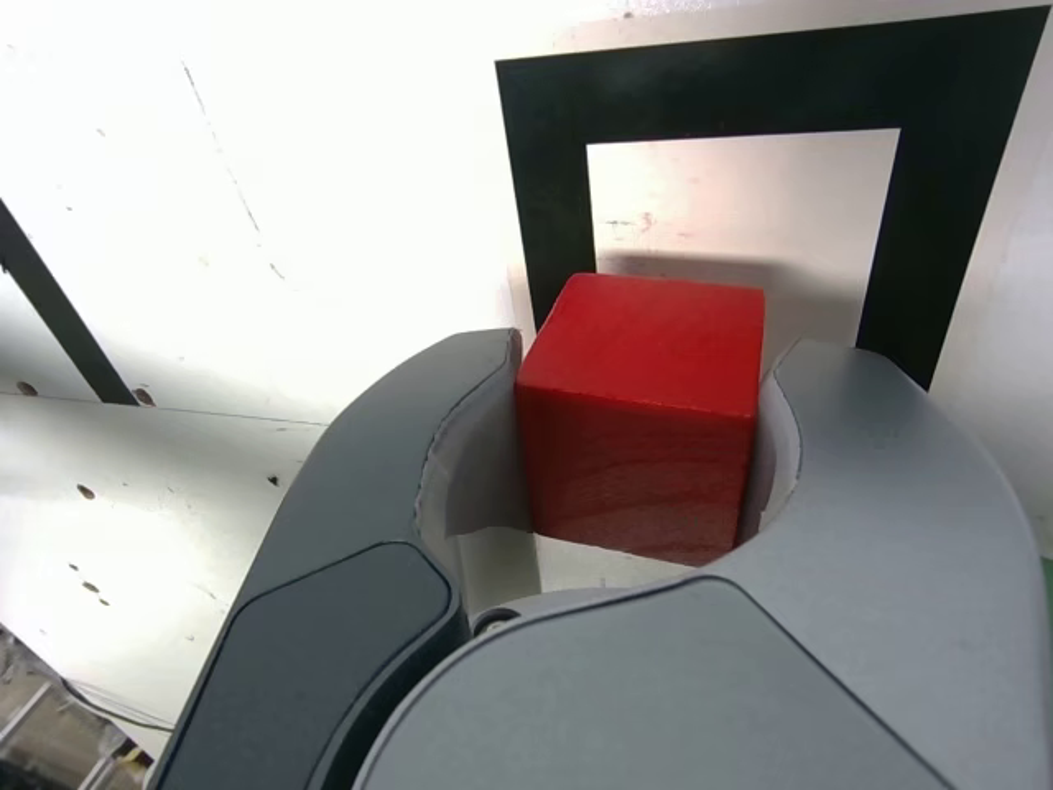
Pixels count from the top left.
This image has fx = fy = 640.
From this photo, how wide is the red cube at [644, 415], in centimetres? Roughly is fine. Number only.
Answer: 4
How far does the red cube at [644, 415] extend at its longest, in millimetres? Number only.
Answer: 53
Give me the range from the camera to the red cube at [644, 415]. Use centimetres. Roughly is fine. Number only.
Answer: 10
